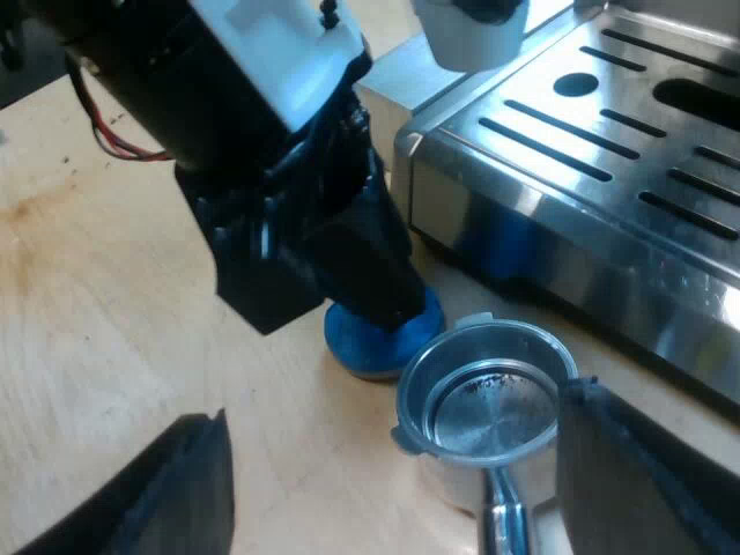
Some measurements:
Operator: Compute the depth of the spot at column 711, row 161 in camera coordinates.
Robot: Around 25.5 cm.
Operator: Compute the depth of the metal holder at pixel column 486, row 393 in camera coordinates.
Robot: Around 25.3 cm.
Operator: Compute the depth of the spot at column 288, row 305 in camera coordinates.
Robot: Around 18.6 cm.
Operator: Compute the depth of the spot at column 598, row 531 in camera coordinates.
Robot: Around 10.1 cm.
